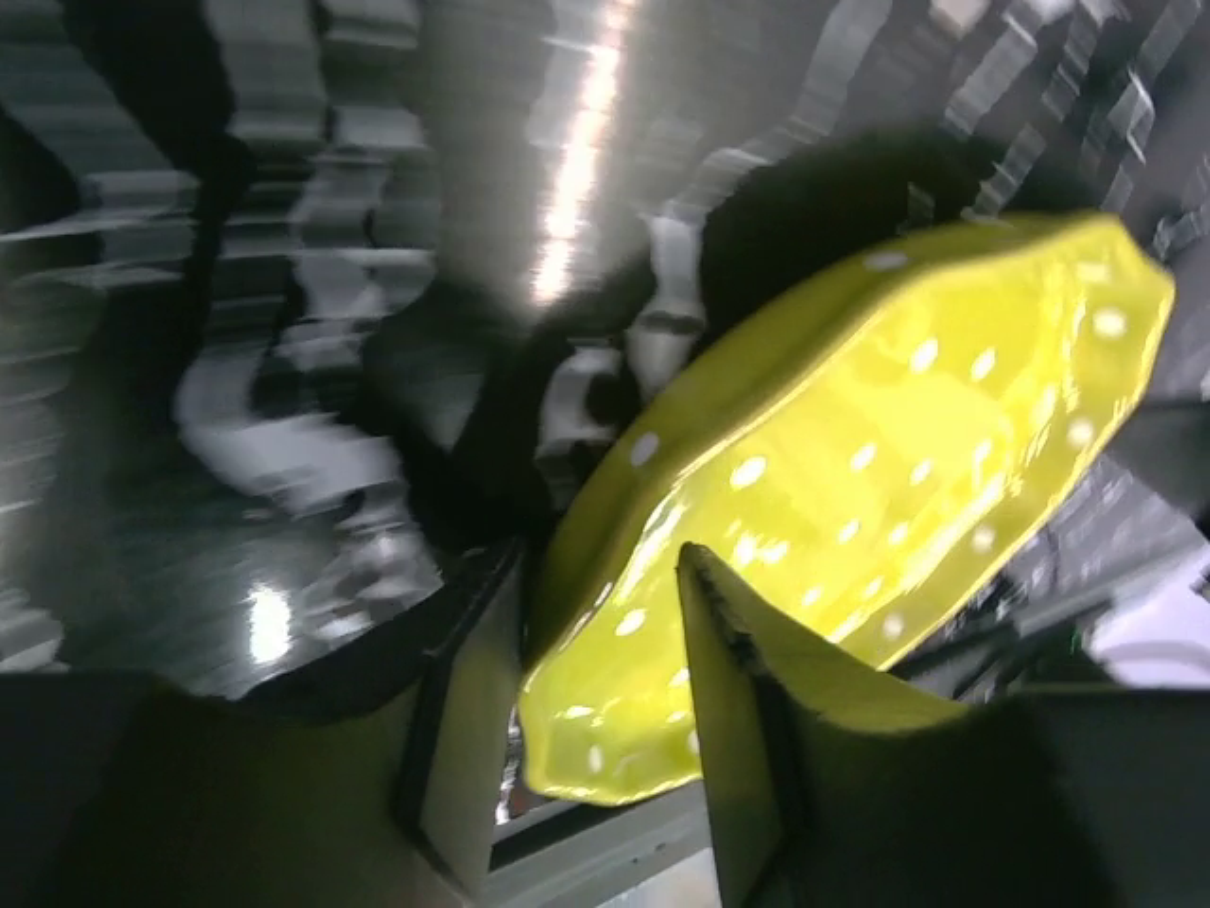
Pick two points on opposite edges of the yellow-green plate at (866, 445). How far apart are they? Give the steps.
True size ≈ 16.9 cm
Edges: (526, 748), (1121, 227)
Size in the image = √((1121 − 526)² + (748 − 227)²) = 791 px
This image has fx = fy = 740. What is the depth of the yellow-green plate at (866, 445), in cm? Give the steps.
Distance from the camera = focal length × true size ÷ size in the image = 740 × 16.9 ÷ 791 = 15.8 cm
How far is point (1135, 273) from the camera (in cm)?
16.3
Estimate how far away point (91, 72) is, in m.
0.07
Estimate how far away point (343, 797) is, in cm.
5.3
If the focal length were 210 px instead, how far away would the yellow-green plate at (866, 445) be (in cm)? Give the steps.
Distance from the camera = focal length × true size ÷ size in the image = 210 × 16.9 ÷ 791 = 4.5 cm
